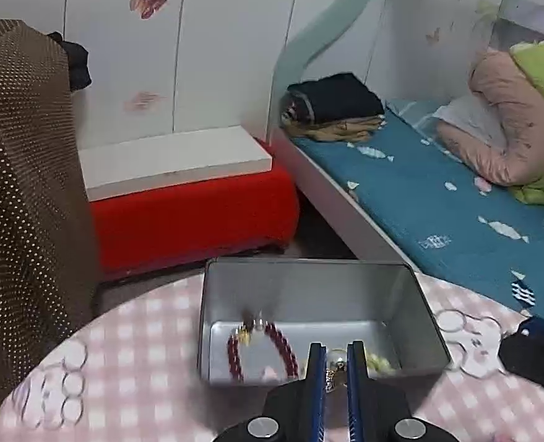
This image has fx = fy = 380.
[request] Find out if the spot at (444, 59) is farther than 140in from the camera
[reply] No.
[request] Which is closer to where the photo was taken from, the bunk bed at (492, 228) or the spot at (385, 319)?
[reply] The spot at (385, 319).
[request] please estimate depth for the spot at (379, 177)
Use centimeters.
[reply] 115.2cm.
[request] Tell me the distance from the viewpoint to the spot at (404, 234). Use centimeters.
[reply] 91.8cm.
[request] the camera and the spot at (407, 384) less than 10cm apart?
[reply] No.
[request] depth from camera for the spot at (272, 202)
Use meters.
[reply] 1.311m.
